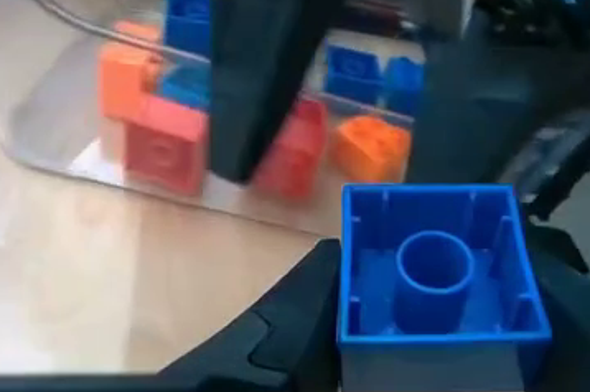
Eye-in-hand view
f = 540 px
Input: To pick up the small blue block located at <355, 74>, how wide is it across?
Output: 3.1 cm.
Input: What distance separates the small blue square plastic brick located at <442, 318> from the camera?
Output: 8.5 cm.
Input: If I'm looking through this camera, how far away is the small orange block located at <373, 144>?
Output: 27.6 cm.
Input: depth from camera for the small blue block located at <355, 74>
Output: 30.9 cm.
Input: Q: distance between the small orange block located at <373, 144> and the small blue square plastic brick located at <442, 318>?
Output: 19.6 cm.
